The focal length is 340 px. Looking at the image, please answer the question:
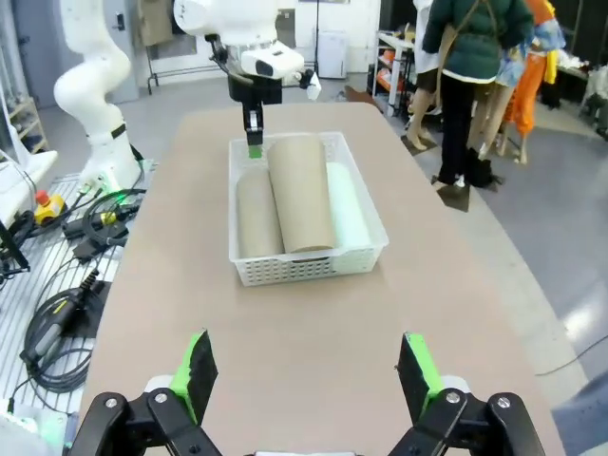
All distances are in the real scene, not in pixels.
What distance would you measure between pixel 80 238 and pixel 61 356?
34.4 cm

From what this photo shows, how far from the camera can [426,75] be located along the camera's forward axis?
208.0cm

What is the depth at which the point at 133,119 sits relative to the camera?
3.088 metres

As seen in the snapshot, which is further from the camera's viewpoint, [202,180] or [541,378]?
[541,378]

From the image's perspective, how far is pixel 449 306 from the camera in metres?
0.462

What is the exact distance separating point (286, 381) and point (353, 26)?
422.5 centimetres

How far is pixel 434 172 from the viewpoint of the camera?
2.330m

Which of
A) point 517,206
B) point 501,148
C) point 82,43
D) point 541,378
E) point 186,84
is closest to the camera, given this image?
point 82,43

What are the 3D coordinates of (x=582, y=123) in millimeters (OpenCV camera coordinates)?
(4030, -1693, 3614)

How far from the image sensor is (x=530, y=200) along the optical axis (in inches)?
84.14

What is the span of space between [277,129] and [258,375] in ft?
2.125

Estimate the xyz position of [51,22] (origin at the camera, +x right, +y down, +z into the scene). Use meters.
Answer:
(-3.311, -2.846, 2.940)

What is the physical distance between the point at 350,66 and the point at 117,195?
151.61 inches

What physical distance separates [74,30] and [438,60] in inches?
75.76

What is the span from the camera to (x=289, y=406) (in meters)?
0.362

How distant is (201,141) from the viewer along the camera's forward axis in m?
0.821

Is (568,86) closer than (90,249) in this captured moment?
No

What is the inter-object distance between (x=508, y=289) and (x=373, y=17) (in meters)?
3.555

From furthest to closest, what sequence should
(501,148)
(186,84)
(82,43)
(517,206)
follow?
(186,84) → (501,148) → (517,206) → (82,43)

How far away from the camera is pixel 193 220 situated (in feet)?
1.953

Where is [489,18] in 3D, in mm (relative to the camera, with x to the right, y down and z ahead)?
(981, -1174, 1370)

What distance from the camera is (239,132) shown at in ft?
2.790

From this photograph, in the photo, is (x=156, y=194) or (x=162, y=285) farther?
(x=156, y=194)
